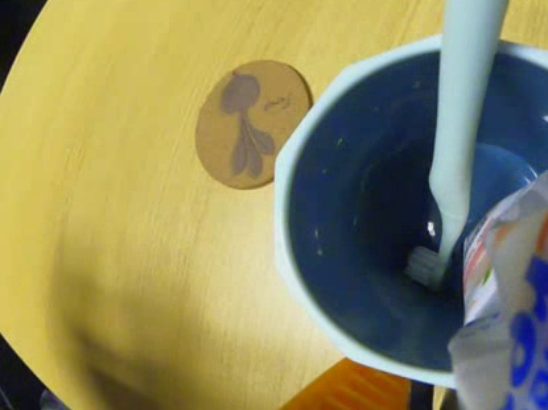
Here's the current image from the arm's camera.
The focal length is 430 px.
farther target (the round brown coaster near <254, 124>, the cup near <361, 286>): the round brown coaster
more distant of point <267, 210> / point <209, 8>: point <209, 8>
distance from camera to point <259, 376>: 238 millimetres
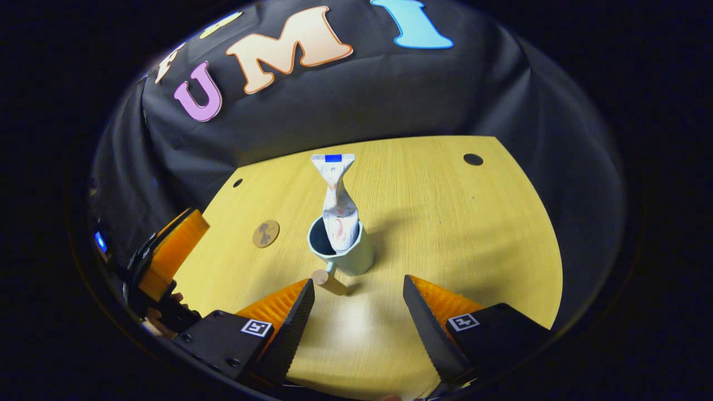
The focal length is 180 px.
farther target (point <427, 332>, the wooden handle near <328, 281>): the wooden handle near <328, 281>
more distant of the coaster near <265, 233> / the toothpaste near <338, 209>: the coaster
distance from camera to point <340, 178>: 197 millimetres
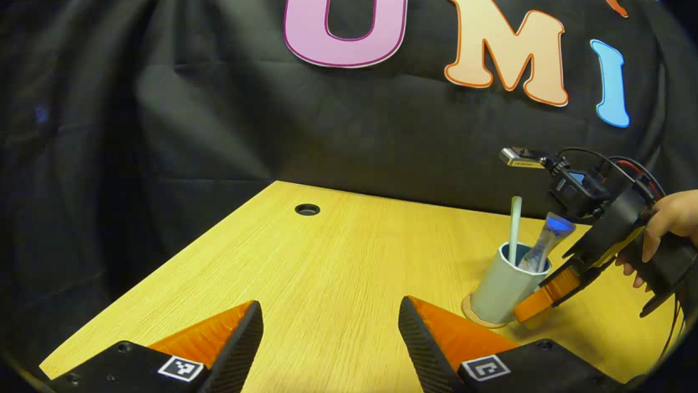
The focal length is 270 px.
farther target (the bare wooden tabletop near <334, 277>, point <195, 320>): the bare wooden tabletop near <334, 277>
more distant of point <146, 358> / point <236, 316>: point <236, 316>
distance from camera to point <365, 244>: 476 millimetres
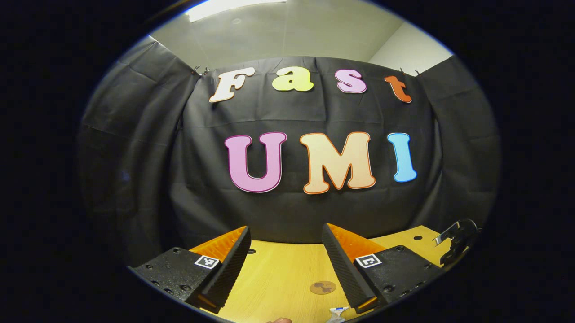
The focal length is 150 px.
farther target (point <195, 83>, point <328, 237>): point <195, 83>
distance from camera to point <405, 170>: 591 millimetres
